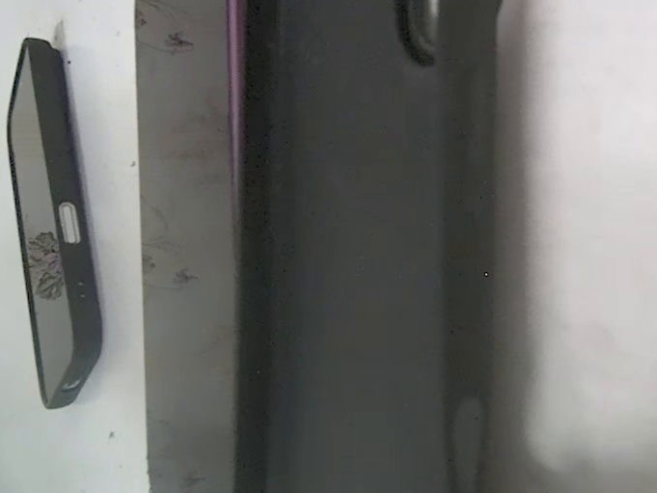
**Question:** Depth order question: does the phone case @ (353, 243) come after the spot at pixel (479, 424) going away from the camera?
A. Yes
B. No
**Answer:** A.

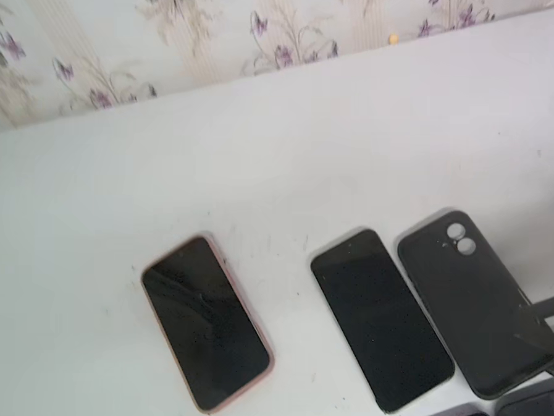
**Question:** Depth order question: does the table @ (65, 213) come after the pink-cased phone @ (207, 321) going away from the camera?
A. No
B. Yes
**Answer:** B.

